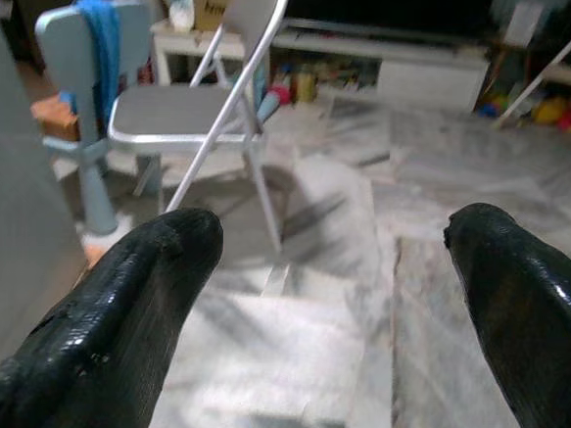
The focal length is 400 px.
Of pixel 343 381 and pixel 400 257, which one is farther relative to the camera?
pixel 400 257

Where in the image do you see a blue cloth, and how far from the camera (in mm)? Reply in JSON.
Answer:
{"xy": [98, 35], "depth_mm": 988}

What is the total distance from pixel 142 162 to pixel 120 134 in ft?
1.431

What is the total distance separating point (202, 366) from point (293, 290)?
1.030ft

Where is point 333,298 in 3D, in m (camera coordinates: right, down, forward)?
(0.131, 0.230, 1.082)

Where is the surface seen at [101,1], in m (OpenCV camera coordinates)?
(-0.463, -0.534, 0.994)

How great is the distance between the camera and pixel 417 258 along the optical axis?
4.002 ft

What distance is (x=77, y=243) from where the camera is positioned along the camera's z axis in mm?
820

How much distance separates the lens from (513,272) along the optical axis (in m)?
0.072

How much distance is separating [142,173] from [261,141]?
1.844ft

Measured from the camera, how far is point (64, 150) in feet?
3.624

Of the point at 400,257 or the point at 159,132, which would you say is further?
the point at 400,257

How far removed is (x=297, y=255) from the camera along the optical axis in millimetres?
1208

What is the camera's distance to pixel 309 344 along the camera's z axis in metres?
0.969

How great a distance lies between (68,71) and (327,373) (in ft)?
3.096

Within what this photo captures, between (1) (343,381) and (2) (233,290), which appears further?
(2) (233,290)

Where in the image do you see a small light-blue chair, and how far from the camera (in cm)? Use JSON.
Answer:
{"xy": [84, 142], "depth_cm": 110.7}

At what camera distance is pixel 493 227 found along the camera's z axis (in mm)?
84

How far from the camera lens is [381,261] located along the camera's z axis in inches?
47.27
